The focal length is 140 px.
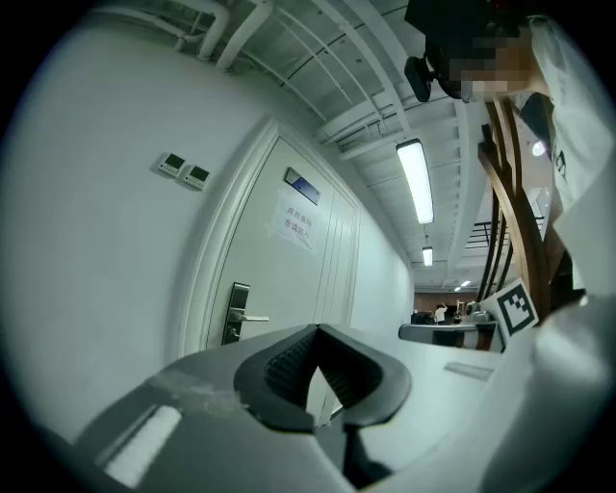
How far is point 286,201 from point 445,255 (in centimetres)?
359.7

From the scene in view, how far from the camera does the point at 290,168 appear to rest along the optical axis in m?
0.816

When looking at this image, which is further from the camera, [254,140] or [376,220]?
[376,220]

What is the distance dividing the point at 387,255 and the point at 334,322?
4.443 feet

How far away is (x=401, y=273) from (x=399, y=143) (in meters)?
2.290

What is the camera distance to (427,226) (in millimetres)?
1943

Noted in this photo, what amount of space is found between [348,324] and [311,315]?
426 mm

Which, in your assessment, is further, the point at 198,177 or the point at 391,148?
the point at 391,148

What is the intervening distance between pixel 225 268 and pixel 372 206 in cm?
169.1

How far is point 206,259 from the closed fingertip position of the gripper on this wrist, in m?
0.542

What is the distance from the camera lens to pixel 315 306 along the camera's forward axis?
2.847 ft

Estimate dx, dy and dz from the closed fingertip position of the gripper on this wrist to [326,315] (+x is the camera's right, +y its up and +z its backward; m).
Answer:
(0.102, -0.404, -0.824)

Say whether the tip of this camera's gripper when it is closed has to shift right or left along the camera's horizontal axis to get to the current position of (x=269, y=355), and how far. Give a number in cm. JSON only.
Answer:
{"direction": "left", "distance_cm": 2.8}

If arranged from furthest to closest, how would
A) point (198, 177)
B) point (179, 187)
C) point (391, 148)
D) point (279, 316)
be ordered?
point (391, 148)
point (279, 316)
point (198, 177)
point (179, 187)

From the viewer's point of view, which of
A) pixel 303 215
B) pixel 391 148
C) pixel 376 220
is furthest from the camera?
pixel 376 220

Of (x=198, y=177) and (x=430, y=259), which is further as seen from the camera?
(x=430, y=259)

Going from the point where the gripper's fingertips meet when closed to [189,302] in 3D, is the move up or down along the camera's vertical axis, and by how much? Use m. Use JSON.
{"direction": "down", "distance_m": 0.141}

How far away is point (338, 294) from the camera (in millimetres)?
1038

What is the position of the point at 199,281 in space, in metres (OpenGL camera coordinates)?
(-0.405, -0.123, -0.451)

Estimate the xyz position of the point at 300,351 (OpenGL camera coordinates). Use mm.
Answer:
(-6, -64, -78)

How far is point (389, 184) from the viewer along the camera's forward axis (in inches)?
59.37

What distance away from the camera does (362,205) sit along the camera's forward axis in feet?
4.681

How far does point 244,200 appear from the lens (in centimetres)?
61.7

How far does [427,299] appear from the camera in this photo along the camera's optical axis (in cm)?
427.5

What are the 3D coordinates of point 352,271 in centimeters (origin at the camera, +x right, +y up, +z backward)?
(35.1, -19.1, -117.5)

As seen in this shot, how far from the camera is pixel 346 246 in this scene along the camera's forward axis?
1.156 metres

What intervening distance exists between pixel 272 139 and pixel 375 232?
1.436m
